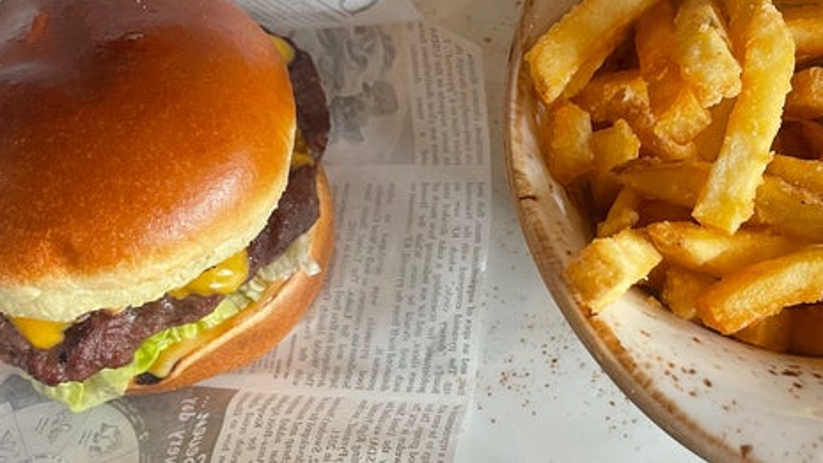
[request] What's the camera's distance to the burger bottom bun at 258,314 in cm?
[reply] 48.5 cm
[request] If I drew a straight line from the beef patty at 162,313 to the burger bottom bun at 258,314, how long would it be in cm?
[reply] 3.1 cm
[request] How far away from the viewer does the beef patty at 162,313 sit in cm?
[reply] 46.6 cm
[request] The surface at 31,87 is how far from the camera in cm?
[reply] 43.3 cm
